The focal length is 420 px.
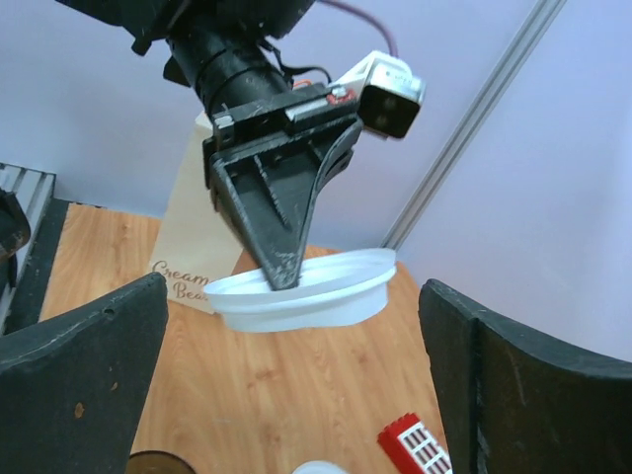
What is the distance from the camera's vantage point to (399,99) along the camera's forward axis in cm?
28.5

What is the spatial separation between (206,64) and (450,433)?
10.06 inches

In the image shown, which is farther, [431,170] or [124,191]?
[431,170]

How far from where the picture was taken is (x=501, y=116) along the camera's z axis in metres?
0.836

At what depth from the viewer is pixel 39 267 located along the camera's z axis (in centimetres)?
56.7

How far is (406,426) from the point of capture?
1.891 ft

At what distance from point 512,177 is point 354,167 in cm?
30.4

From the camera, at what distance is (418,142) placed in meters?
0.896

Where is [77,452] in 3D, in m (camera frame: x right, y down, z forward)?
(-0.053, 0.048, 0.092)

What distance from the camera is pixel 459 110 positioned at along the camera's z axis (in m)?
0.875

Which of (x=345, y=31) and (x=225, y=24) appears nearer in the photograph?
(x=225, y=24)

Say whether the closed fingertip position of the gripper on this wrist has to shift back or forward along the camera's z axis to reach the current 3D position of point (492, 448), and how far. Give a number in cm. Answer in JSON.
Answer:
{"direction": "back", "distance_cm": 5.8}

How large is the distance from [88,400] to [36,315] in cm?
50.9

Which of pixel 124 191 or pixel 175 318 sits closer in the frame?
pixel 175 318

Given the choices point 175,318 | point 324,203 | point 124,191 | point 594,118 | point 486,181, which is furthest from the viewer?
point 324,203

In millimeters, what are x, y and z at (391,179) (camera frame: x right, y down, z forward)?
(166, -127, 934)

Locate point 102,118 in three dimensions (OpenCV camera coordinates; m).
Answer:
(-0.353, -0.195, 0.690)

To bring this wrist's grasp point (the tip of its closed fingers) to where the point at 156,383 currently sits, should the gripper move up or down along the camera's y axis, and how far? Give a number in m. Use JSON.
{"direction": "down", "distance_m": 0.159}

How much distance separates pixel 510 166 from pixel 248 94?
2.215 feet

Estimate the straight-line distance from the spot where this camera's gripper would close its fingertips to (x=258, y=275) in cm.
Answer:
8.5

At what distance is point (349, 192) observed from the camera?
924mm

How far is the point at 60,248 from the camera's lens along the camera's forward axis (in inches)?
23.83

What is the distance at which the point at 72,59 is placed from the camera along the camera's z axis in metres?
0.627

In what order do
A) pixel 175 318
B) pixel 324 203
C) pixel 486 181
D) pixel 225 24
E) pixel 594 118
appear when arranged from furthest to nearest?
pixel 324 203 → pixel 486 181 → pixel 594 118 → pixel 175 318 → pixel 225 24

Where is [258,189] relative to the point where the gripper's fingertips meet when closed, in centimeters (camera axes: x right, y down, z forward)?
(-2.6, -4.5, 9.9)

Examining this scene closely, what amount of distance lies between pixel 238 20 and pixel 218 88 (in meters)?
0.050

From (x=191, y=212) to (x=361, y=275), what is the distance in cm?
41.7
